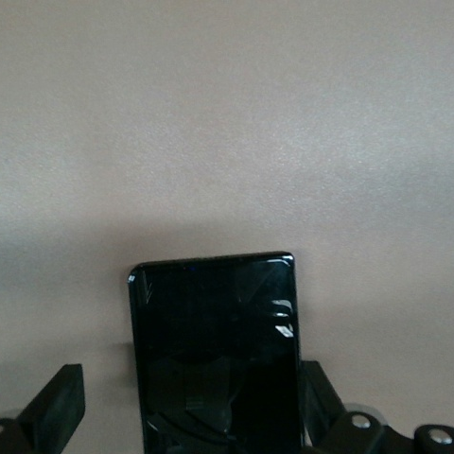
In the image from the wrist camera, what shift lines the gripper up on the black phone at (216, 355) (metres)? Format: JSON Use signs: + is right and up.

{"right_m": 0.010, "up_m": 0.010}

